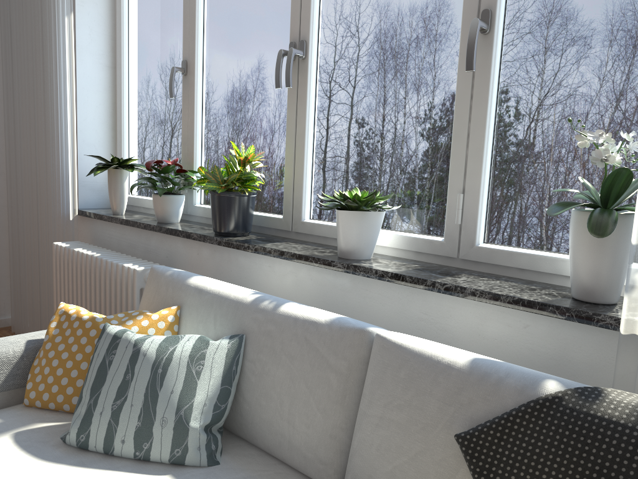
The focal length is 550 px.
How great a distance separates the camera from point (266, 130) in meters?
2.38

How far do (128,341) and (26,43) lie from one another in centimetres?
253

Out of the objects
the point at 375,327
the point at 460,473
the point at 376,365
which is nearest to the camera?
the point at 460,473

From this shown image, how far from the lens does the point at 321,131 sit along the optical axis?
2163 mm

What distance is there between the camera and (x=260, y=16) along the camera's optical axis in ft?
7.72

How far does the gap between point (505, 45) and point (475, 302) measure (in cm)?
77

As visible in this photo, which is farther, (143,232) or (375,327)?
(143,232)

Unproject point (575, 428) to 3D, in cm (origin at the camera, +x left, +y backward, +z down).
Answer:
(-46, -98, 32)

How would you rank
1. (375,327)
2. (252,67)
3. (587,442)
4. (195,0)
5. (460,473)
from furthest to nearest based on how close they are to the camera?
(195,0) → (252,67) → (375,327) → (460,473) → (587,442)

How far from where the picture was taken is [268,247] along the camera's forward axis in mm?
1998

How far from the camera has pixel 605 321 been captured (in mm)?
1235

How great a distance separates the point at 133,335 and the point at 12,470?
426 mm

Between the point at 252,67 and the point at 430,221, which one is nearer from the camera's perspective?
the point at 430,221

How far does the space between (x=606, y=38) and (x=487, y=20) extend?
13.0 inches

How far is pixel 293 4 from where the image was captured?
7.09ft

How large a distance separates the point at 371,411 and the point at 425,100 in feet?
3.49

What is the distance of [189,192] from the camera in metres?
2.75

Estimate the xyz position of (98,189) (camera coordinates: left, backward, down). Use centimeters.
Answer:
(128, -320, -35)

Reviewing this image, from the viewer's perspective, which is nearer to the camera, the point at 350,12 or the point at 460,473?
the point at 460,473

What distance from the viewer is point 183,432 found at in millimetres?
1398

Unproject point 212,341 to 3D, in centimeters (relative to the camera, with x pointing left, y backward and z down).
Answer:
(30, -154, 26)

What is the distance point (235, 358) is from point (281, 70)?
46.0 inches

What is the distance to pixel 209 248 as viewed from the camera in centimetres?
230
